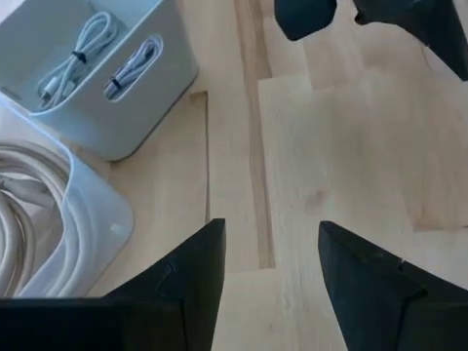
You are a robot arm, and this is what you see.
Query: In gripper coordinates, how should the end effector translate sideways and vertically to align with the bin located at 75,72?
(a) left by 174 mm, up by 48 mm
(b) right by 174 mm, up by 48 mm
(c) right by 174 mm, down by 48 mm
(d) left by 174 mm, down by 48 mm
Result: a
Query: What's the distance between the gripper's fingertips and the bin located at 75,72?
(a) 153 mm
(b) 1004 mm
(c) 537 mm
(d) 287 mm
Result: d
